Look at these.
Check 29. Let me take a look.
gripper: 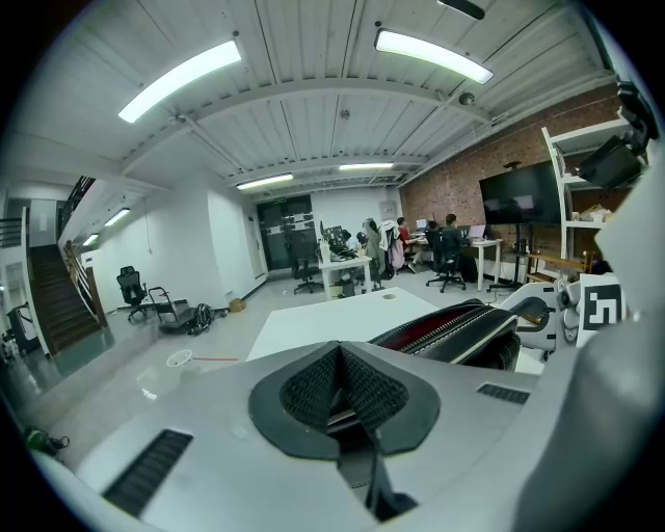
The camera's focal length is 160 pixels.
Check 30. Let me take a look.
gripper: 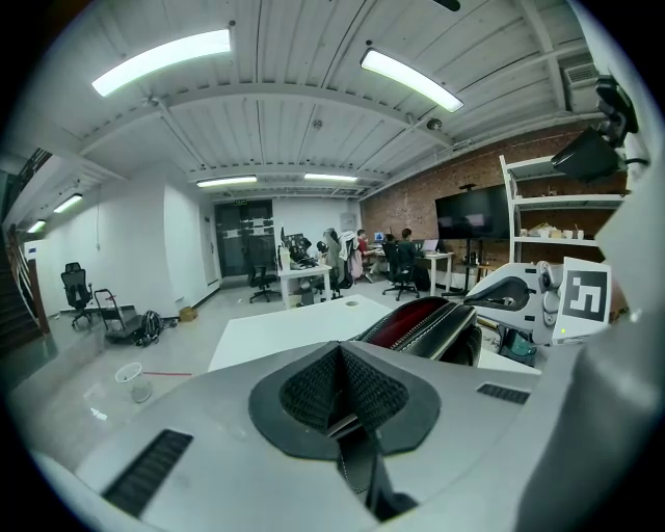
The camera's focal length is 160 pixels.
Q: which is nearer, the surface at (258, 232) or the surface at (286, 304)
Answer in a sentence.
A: Between the surface at (258, 232) and the surface at (286, 304), the lens is nearest to the surface at (286, 304).
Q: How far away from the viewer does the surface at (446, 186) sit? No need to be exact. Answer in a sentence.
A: The picture puts the surface at (446, 186) at a depth of 2.5 m.
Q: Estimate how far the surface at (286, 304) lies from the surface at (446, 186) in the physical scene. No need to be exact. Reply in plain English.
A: Straight-line distance, the surface at (446, 186) to the surface at (286, 304): 3.4 m.
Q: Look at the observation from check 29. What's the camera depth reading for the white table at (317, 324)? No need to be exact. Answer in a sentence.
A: The camera is separated from the white table at (317, 324) by 0.5 m.
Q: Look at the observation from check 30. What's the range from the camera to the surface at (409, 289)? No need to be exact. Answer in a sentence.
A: The surface at (409, 289) has a depth from the camera of 2.8 m.
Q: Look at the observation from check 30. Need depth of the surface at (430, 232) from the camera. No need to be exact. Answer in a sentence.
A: The picture puts the surface at (430, 232) at a depth of 3.0 m.
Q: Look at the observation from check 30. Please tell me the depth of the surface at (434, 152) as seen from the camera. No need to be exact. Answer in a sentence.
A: The range from the camera to the surface at (434, 152) is 2.5 m.
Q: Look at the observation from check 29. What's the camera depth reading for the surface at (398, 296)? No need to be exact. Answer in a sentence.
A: Seen from the camera, the surface at (398, 296) lies at a depth of 0.6 m.
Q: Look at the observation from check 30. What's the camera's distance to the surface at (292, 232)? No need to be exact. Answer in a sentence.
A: From the lens, the surface at (292, 232) is about 4.7 m away.
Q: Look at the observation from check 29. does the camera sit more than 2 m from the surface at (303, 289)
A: yes
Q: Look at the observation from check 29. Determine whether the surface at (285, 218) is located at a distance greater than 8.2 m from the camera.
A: no
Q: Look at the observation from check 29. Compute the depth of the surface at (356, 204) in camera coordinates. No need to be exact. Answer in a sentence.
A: From where the picture was taken, the surface at (356, 204) is about 4.7 m away.
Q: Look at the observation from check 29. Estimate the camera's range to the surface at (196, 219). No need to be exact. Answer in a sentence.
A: The z-distance from the camera to the surface at (196, 219) is 2.4 m.
